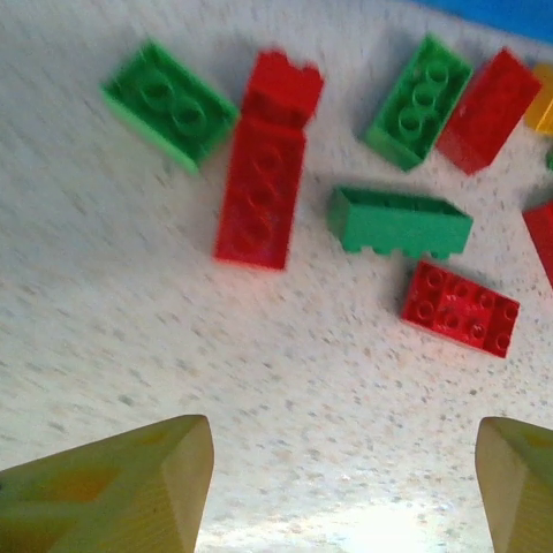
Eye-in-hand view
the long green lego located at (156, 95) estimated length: 49 mm
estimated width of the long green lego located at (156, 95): 33 mm
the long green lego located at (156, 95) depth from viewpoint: 189 mm
